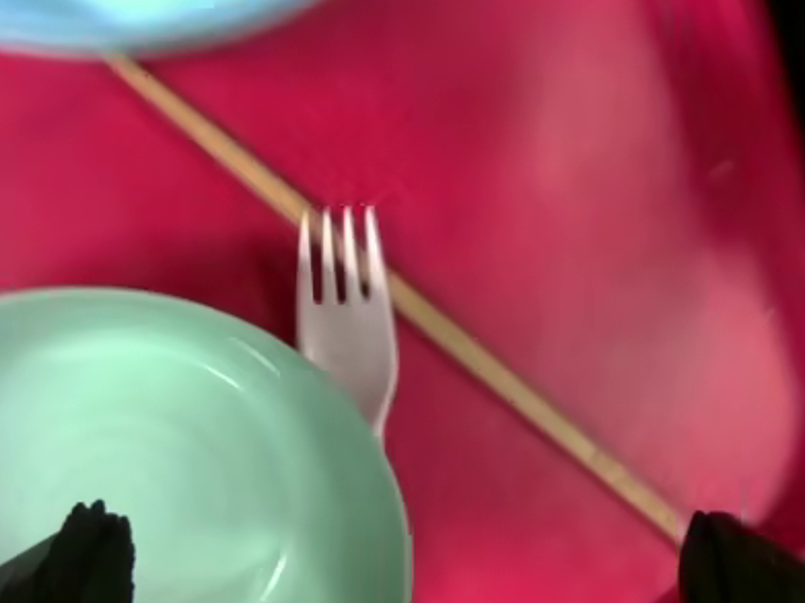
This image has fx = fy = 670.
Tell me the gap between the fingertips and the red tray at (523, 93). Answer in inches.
5.4in
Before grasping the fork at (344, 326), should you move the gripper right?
nope
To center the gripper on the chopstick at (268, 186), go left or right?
left
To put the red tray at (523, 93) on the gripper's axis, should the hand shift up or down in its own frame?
up
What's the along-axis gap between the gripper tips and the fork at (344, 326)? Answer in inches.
3.2in
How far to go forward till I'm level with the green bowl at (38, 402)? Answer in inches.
2.1in
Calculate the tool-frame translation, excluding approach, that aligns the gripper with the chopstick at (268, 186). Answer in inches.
1.4in to the left / 1.1in up
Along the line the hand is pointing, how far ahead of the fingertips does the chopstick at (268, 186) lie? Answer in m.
0.090m
